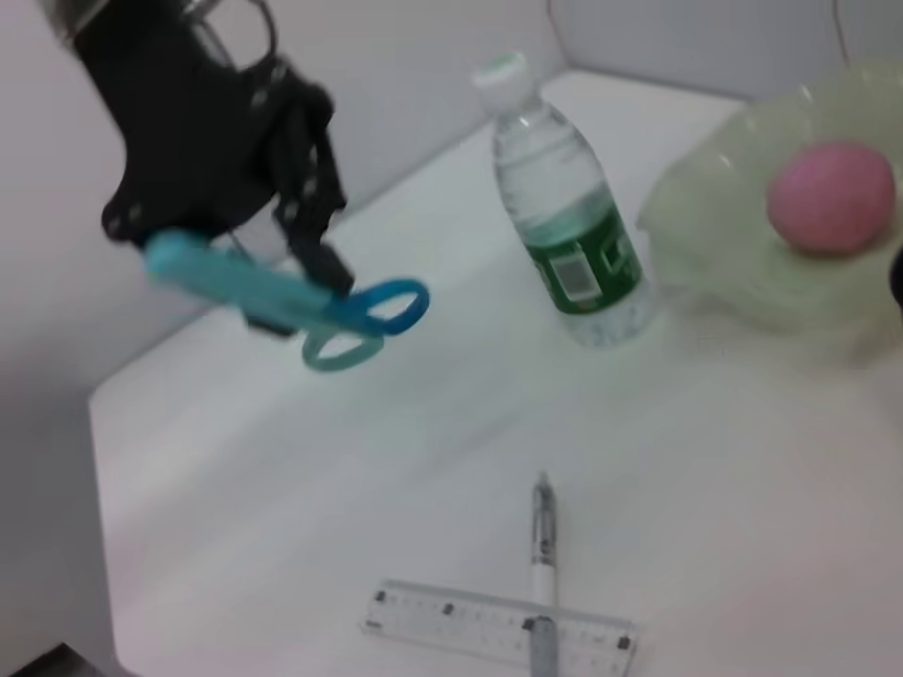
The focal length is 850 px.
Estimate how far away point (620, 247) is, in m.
0.500
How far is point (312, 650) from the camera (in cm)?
44.9
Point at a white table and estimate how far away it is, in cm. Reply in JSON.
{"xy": [425, 467], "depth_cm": 52.2}
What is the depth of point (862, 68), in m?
0.529
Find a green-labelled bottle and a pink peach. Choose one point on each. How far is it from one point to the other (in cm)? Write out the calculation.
Green-labelled bottle: pixel (565, 227), depth ~ 48.4 cm
Pink peach: pixel (831, 195), depth ~ 46.9 cm
Offset across the image ~ 14.3 cm
Depth offset = 48.4 - 46.9 = 1.5 cm
Straight-line distance = sqrt(offset across the image**2 + depth offset**2) = sqrt(14.3**2 + 1.5**2) = 14.4 cm
